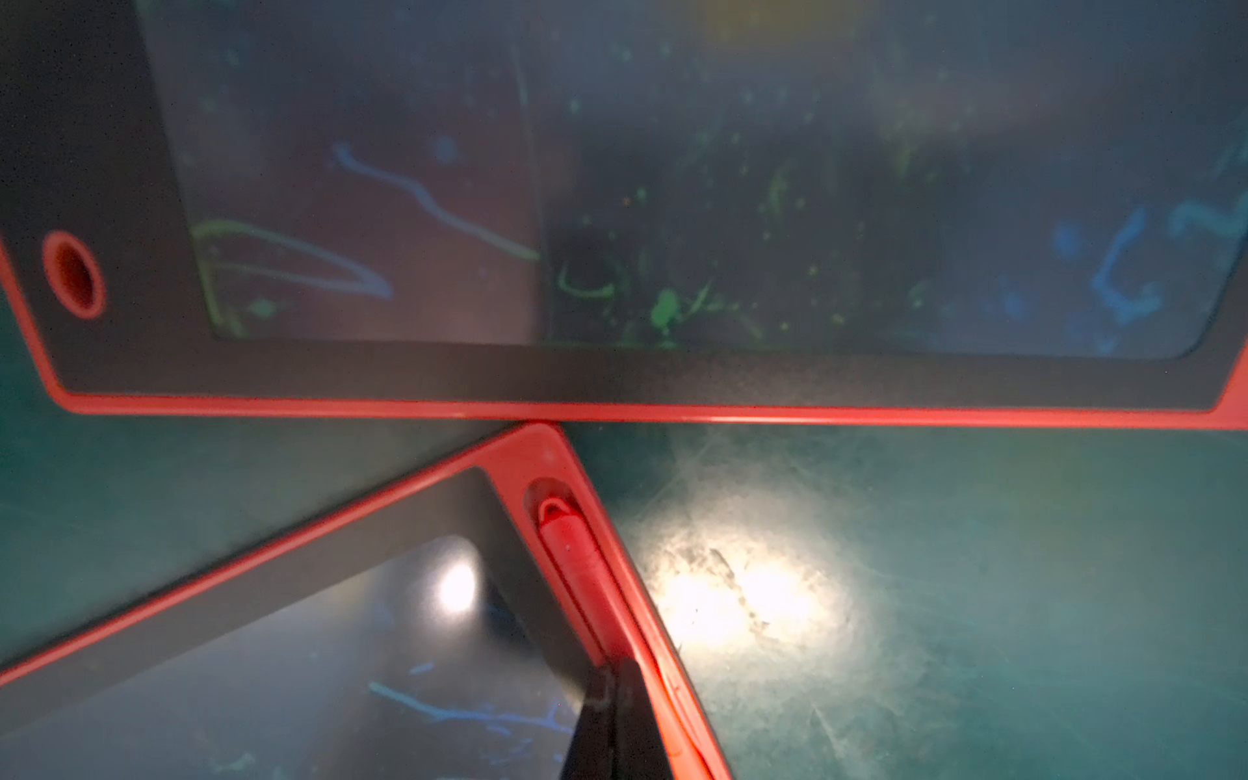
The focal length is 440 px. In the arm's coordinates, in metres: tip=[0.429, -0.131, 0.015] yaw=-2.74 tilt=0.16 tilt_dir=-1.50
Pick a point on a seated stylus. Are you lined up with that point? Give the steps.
Seated stylus: at (574, 560)
Spot straight below the gripper: (616, 671)
Error right in the picture ≈ -0.008 m
Error up in the picture ≈ 0.030 m
Picture right, in the arm's axes = (cos(yaw), sin(yaw)) = (cos(-2.74), sin(-2.74)) = (-0.920, -0.391)
Picture up, in the arm's axes = (-sin(yaw), cos(yaw)) = (0.391, -0.920)
Move = error right × picture right + error up × picture up = -0.008 × (-0.920, -0.391) + 0.030 × (0.391, -0.920) = (0.019, -0.024) m
Target = tip + move = (0.429, -0.131) + (0.019, -0.024) = (0.448, -0.155) m
Distance to move = √(0.019² + (-0.024)²) = 0.031 m
Lined up (within 0.02 m)? 0.031 ≥ 0.02, so no
